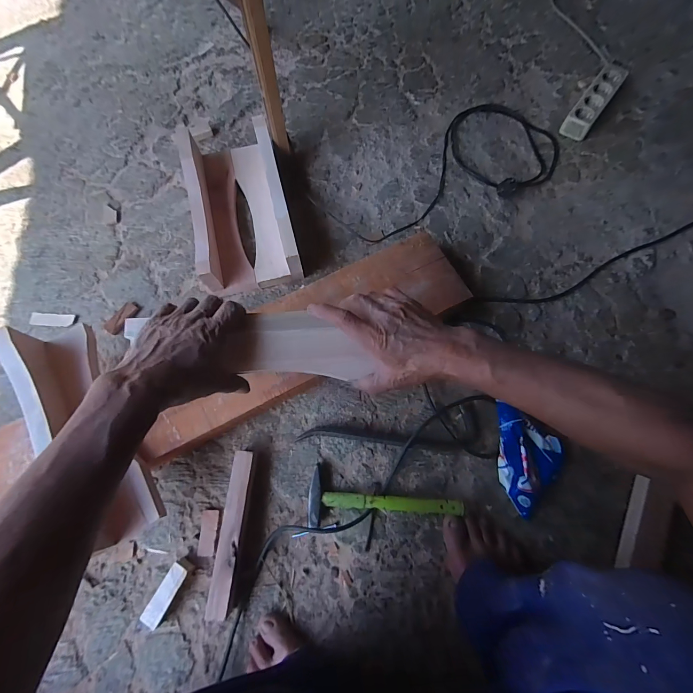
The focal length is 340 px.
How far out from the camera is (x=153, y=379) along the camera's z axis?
31.3cm

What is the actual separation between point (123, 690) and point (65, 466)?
0.457m

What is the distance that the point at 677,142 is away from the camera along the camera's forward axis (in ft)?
2.399

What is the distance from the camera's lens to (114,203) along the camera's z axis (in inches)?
27.74

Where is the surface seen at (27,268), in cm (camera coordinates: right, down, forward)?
(-62.0, -15.1, 65.8)

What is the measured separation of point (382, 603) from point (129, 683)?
0.367 metres

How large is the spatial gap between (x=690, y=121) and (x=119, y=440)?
119.2 centimetres

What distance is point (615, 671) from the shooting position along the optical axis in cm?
16.2

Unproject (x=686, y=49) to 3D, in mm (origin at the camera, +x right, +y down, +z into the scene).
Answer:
(824, -719, 819)

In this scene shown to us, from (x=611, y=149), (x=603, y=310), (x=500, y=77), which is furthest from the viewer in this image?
(x=500, y=77)

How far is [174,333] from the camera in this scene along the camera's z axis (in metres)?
0.348

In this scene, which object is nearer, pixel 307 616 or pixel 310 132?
pixel 307 616

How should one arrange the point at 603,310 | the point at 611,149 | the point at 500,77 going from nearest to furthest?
the point at 603,310
the point at 611,149
the point at 500,77

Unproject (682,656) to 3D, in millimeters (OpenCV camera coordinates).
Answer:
(150, 139, 152)

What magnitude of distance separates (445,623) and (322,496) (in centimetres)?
24.7

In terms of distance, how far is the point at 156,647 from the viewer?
19.00 inches

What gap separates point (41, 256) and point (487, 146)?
0.962m

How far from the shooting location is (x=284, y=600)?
49.9 cm

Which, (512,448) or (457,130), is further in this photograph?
(457,130)

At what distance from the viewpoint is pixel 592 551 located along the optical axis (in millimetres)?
512

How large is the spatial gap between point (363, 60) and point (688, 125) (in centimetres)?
74.4

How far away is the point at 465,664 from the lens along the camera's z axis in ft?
1.514

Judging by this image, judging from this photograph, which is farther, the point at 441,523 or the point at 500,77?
the point at 500,77
